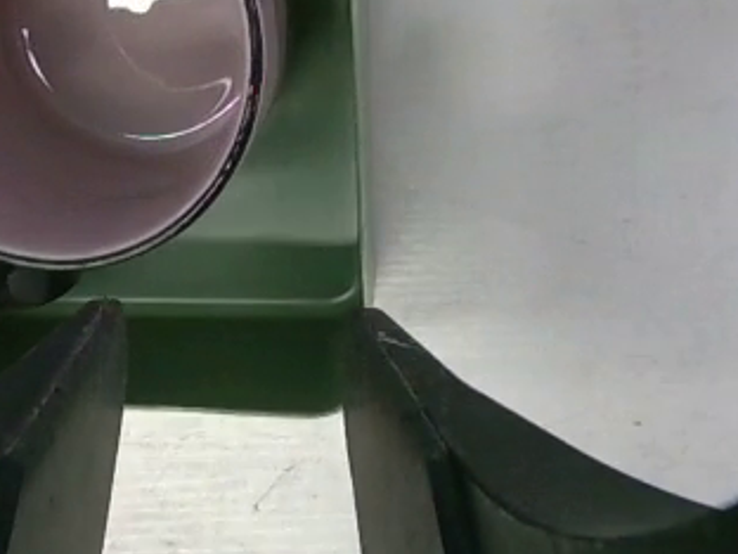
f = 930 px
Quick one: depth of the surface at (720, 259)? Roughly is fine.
27 cm or so.
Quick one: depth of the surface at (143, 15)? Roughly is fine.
24 cm or so.
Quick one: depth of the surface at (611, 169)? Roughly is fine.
26 cm or so.
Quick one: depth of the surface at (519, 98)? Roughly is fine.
25 cm or so.
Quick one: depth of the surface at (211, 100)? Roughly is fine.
25 cm or so.
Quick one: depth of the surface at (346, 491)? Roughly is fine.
30 cm or so.
